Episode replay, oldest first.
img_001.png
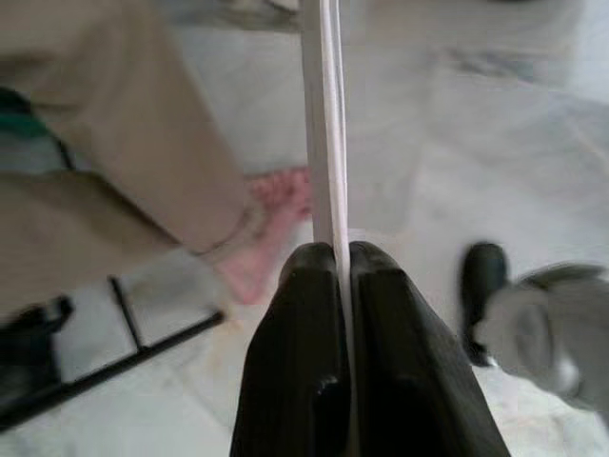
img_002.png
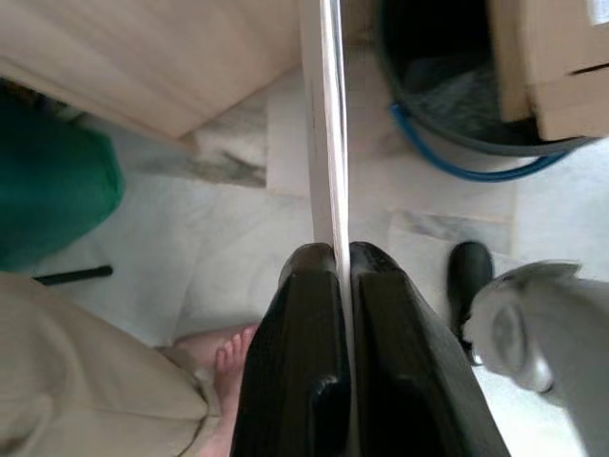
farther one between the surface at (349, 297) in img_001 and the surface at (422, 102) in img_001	the surface at (422, 102) in img_001
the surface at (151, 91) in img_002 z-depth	48.7 centimeters
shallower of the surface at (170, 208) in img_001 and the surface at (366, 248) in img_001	the surface at (366, 248) in img_001
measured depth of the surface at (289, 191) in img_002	70.4 centimeters
